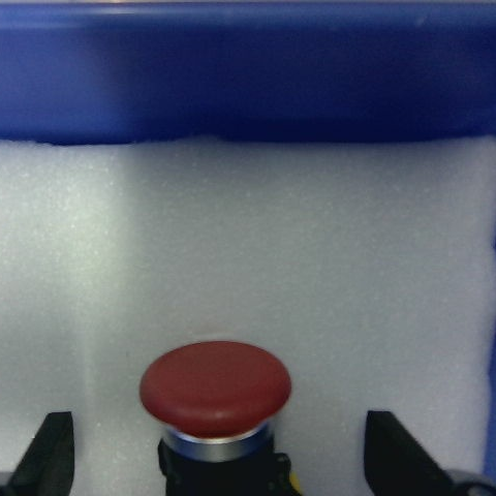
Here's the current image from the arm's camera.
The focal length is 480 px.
I need to know whether the white foam is less than 200 millimetres from the hand's fingertips. Answer in JSON.
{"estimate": true}
